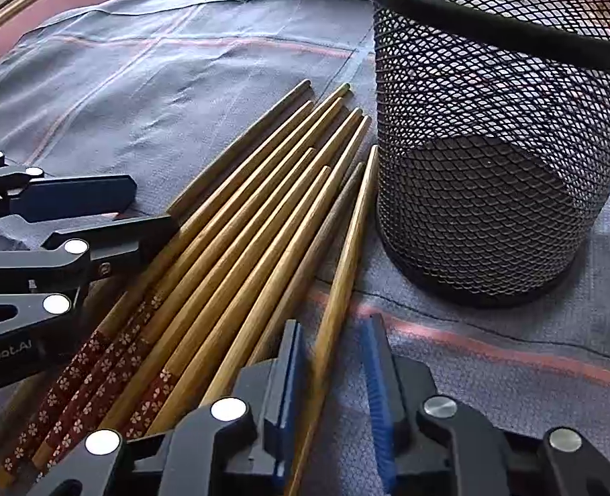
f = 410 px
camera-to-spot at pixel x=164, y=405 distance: 12.0cm
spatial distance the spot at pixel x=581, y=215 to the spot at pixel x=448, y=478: 7.8cm
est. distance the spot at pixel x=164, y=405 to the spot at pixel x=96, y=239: 6.0cm
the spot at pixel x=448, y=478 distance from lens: 6.1cm
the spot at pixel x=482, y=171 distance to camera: 8.9cm
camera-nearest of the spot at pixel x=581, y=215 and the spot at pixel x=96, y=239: the spot at pixel x=581, y=215
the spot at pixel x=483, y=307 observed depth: 12.8cm
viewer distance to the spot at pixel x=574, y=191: 8.5cm
